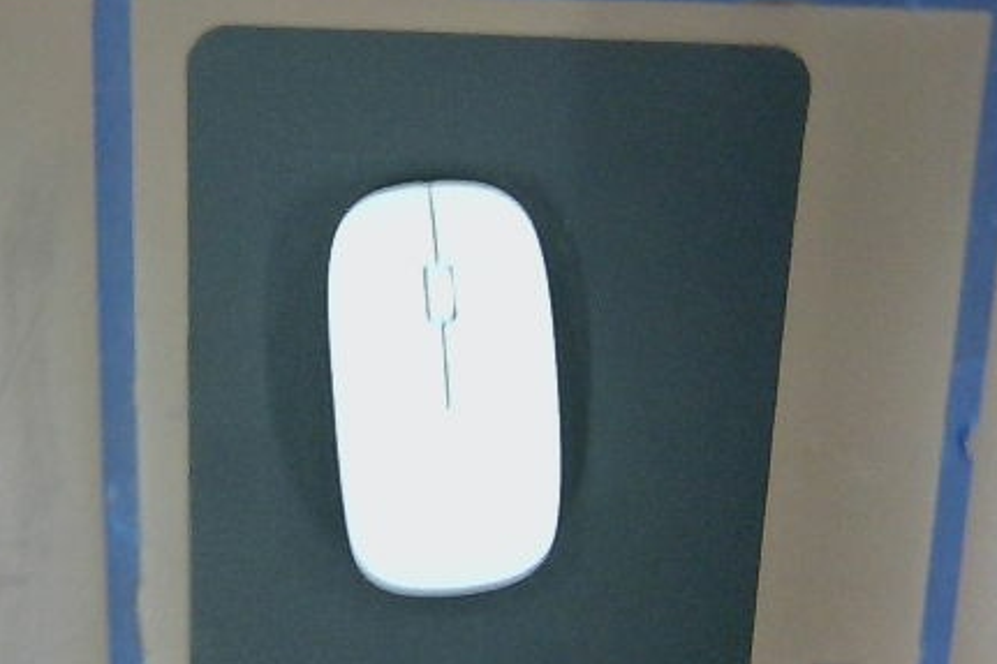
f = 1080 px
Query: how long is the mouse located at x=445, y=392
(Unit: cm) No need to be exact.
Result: I make the mouse located at x=445, y=392 about 11 cm.
